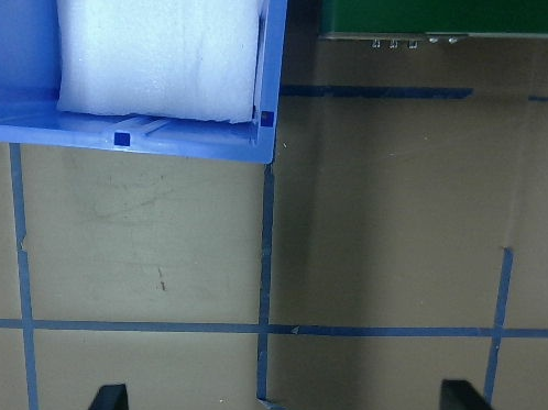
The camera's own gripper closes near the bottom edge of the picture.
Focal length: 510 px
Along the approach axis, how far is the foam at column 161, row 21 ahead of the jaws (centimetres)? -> 28.2 centimetres
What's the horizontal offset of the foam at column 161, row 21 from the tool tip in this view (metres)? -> 0.080 metres left
